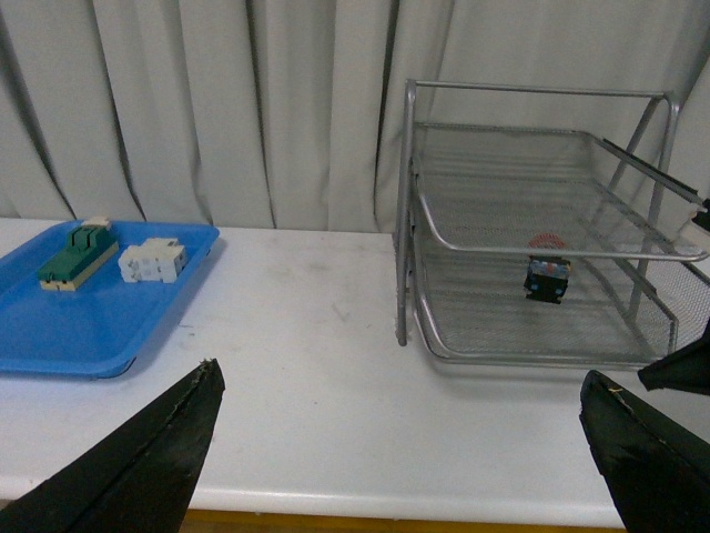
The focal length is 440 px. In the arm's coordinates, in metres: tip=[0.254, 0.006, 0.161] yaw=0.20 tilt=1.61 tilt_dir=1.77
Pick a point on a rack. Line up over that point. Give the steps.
Rack: at (413, 222)
Going straight down, the gripper lands: below the image
Error right in the image ≈ 0.057 m
Error up in the image ≈ 0.369 m
Image right, in the arm's axes = (cos(yaw), sin(yaw)) = (cos(0.20), sin(0.20)) = (0.980, 0.199)
Image up, in the arm's axes = (-sin(yaw), cos(yaw)) = (-0.199, 0.980)
Move = error right × image right + error up × image up = 0.057 × (0.980, 0.199) + 0.369 × (-0.199, 0.980) = (-0.018, 0.373) m
Goal = tip + move = (0.254, 0.006) + (-0.018, 0.373) = (0.236, 0.379) m
Distance to move = √((-0.018)² + 0.373²) = 0.373 m
Lined up before moving (within 0.02 m)? 0.373 ≥ 0.02, so no
